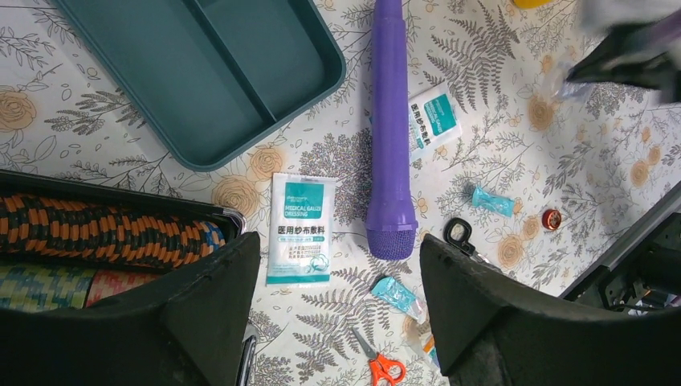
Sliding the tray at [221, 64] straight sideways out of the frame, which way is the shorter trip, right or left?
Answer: left
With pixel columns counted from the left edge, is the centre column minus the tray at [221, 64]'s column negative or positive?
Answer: positive
